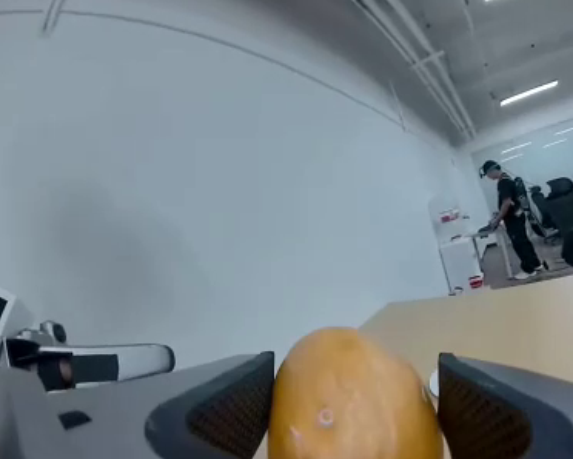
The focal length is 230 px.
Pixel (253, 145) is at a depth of 34.6 inches.
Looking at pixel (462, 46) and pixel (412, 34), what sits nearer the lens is pixel (412, 34).
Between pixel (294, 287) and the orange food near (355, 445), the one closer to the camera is the orange food near (355, 445).
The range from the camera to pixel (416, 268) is 55.8 inches.
